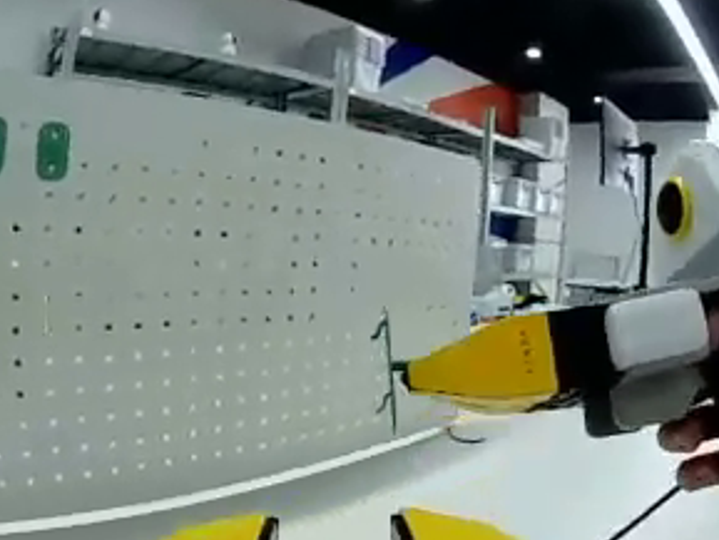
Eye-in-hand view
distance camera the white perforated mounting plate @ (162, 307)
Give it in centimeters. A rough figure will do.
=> Close to 42 cm.
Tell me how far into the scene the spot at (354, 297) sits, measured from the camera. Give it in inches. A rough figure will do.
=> Maybe 22 in.
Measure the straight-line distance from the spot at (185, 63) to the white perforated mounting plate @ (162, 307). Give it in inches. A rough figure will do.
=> It's about 94 in.
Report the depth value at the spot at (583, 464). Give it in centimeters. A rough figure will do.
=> The spot at (583, 464) sits about 59 cm away.
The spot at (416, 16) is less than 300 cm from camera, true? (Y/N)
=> N.
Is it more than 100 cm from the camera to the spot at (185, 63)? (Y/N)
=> Y.
